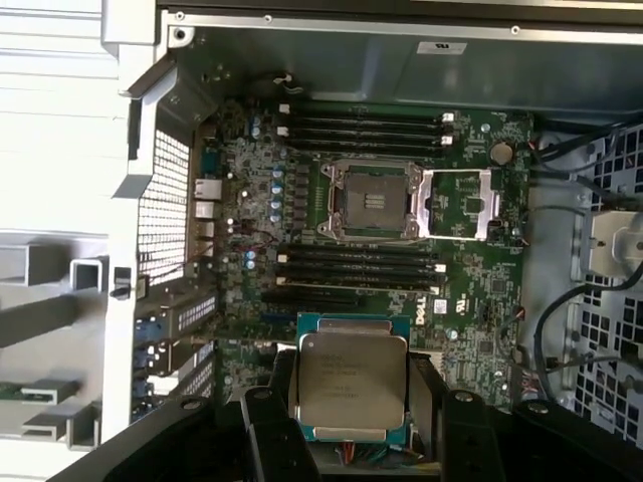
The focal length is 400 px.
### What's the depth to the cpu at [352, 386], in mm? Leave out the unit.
159

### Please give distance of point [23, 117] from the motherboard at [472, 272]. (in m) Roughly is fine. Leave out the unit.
0.48

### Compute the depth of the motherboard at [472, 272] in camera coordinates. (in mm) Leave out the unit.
374

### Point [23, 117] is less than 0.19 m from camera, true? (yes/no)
no

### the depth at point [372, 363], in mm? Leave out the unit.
158

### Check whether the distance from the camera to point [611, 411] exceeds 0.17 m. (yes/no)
yes

